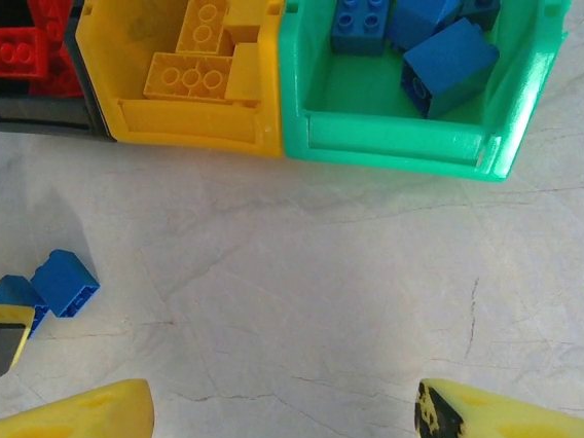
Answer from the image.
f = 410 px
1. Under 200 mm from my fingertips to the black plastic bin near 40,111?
no
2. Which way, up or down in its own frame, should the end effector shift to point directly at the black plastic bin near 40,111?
up
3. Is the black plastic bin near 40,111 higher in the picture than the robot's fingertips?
yes
